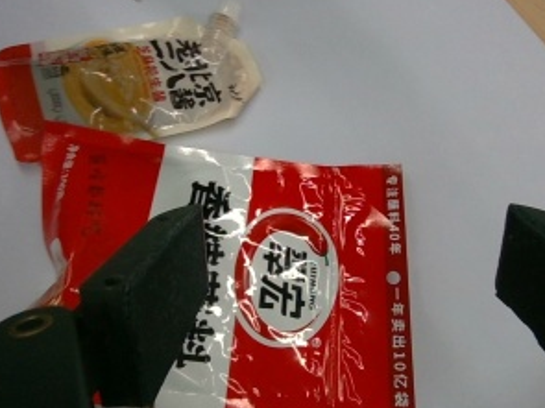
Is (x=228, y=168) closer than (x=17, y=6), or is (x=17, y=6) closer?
(x=228, y=168)

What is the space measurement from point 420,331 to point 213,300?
0.424 ft

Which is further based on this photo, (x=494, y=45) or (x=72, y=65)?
(x=494, y=45)

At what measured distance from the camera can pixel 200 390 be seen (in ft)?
0.711

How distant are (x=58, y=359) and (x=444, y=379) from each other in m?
0.239

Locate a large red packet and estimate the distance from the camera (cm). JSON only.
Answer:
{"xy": [298, 285], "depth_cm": 24.3}

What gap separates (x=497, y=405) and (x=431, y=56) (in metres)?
0.273

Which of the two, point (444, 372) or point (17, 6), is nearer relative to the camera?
point (444, 372)

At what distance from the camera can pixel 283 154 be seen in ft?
0.924

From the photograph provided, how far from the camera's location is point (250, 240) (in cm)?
25.4

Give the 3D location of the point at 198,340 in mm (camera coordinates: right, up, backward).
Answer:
(-40, -75, -226)

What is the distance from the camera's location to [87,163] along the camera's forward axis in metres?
0.244

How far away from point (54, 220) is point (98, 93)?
86 mm

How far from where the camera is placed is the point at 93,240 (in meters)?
0.223

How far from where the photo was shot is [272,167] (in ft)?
0.901

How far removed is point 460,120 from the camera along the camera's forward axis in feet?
1.018

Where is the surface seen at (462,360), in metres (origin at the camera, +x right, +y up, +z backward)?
(0.120, -0.099, -0.240)

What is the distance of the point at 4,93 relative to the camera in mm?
259

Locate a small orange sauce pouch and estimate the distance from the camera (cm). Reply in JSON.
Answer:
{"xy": [132, 82], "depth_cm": 27.0}
